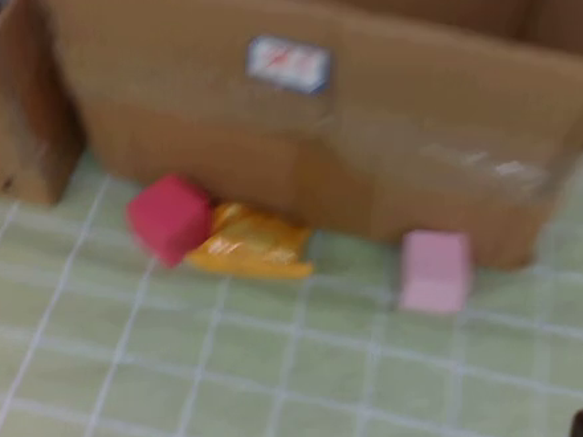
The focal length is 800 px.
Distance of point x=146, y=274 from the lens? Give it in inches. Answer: Somewhere near 19.9in.
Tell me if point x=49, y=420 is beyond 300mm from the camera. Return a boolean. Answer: true
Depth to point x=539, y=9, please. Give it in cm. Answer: Its depth is about 52.5cm.
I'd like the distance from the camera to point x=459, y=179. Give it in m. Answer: The camera is 0.442m from point x=459, y=179.
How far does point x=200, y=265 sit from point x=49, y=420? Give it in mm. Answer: That's roughly 129mm.
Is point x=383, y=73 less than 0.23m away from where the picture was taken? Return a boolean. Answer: false
